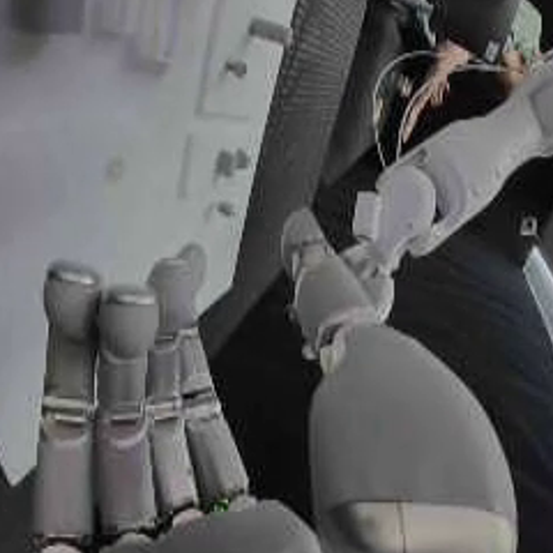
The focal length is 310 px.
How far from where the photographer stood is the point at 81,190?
17.7 cm

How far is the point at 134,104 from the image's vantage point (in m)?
0.20

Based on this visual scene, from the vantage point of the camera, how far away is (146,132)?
21.9cm

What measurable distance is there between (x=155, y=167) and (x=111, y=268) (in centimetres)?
7.6

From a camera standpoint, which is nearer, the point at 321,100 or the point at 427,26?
the point at 321,100

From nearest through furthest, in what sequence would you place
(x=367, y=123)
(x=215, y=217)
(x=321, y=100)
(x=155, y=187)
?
(x=155, y=187), (x=215, y=217), (x=321, y=100), (x=367, y=123)

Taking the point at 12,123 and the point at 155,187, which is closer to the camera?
the point at 12,123

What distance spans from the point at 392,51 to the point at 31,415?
1838 millimetres

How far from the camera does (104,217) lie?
0.676ft

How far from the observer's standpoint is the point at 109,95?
0.573 feet

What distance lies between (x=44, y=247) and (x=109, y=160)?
0.216 feet

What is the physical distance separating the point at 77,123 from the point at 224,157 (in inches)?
7.54

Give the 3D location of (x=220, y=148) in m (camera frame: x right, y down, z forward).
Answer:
(-0.059, -0.112, 0.325)

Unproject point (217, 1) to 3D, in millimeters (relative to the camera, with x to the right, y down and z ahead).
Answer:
(-46, -188, 226)

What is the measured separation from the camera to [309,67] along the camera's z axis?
48.5 cm

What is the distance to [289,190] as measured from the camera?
0.62m

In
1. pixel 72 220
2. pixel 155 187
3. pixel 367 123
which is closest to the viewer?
pixel 72 220

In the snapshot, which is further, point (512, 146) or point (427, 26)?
point (427, 26)

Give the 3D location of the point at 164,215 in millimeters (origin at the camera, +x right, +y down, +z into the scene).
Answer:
(-104, -48, 280)

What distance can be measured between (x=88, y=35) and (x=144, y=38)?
0.04 m

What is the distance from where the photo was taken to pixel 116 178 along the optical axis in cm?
20.6

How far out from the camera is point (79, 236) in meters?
0.19

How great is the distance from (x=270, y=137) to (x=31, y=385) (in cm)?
39.4
